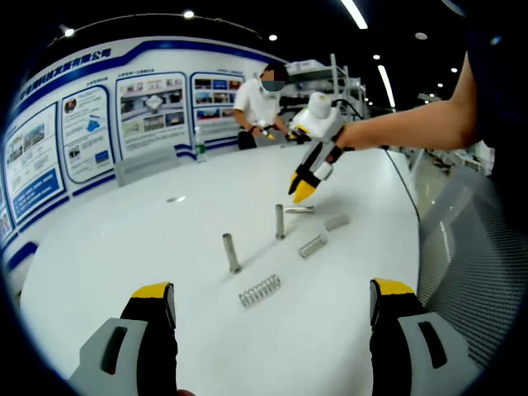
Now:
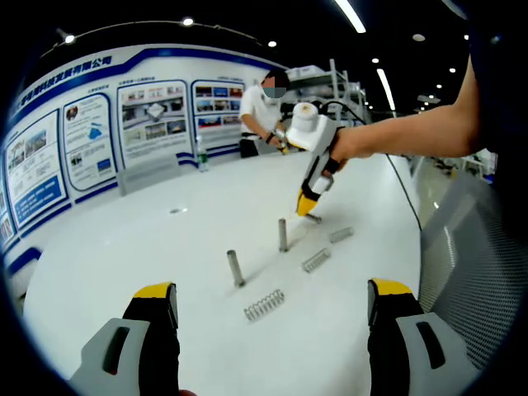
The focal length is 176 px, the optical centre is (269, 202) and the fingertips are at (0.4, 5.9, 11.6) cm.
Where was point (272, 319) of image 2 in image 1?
[268, 305]
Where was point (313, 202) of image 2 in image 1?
[311, 188]
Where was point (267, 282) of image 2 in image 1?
[263, 268]
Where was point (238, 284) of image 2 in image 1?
[234, 269]
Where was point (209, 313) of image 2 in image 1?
[203, 300]
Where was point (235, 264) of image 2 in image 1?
[231, 248]
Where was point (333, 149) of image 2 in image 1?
[338, 138]
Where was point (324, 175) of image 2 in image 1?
[328, 161]
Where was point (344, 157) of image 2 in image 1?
[347, 145]
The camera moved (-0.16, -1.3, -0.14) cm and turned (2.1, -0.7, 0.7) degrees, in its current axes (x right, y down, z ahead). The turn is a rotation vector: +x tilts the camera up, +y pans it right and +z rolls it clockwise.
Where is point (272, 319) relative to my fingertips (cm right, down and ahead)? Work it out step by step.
Same point in image 1: (268, 305)
Lens distortion: too large to triangulate
Estimated depth ≈ 16.7 cm
Right of the camera ≈ 0.3 cm
Down from the camera ≈ 13.2 cm
From the fingertips = (right, down, depth) - fingertips = (0.3, 13.2, 16.7) - (0.4, 5.9, 11.6) = (-0.1, 7.3, 5.1) cm
If I closed now, would that point be between the fingertips? no
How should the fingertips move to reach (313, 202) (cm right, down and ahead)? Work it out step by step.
Same point in image 1: (311, 188)
Lens distortion: small
Corrected for the turn = (311, 188) rotated by (-2.1, 0.7, -0.7) degrees = (313, 194)
Parallax in y = 194 - 202 = -8 px, too small to triangulate
Estimated depth ≈ 29.8 cm
Right of the camera = (x - centre x) · depth / focal length = (313 - 269) · 29.8 / 176 = 7.5 cm
Down from the camera = (y - centre y) · depth / focal length = (202 - 202) · 29.8 / 176 = 0.0 cm
From the fingertips = (right, down, depth) - fingertips = (7.5, 0.0, 29.8) - (0.4, 5.9, 11.6) = (7.1, -5.9, 18.2) cm
If I closed now, would that point be between the fingertips? no
